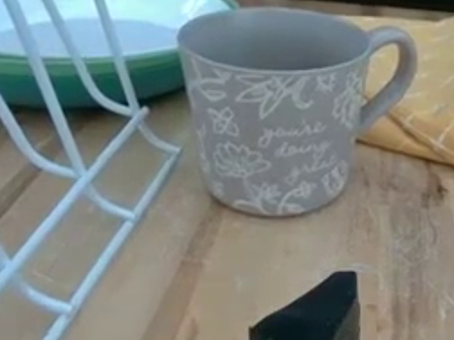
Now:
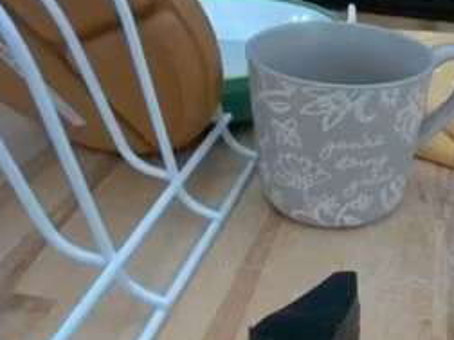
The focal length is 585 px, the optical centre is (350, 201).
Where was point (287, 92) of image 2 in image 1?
[221, 80]
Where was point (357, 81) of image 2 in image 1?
[293, 67]
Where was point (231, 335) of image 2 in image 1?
[174, 331]
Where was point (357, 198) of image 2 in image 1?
[299, 186]
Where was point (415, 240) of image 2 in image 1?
[360, 225]
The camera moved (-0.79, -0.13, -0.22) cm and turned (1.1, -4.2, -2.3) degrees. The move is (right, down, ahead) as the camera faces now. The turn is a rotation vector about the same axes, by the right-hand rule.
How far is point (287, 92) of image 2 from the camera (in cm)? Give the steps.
Same point in image 1: (221, 80)
Lens distortion: small
Without the rotation = (221, 80) rotated by (-1.1, 4.2, 2.3) degrees = (270, 89)
Shift in x = 270 - 287 = -17 px
Pixels from centre = 270 - 350 = -80 px
Depth = (focal length · move right - pixels from centre · move ahead) / shift = (585 · (-0.79) - (-80) · (-0.22)) / (-17) = (-462.15 - 17.6) / (-17) = -479.75 / (-17) = 28.2 cm
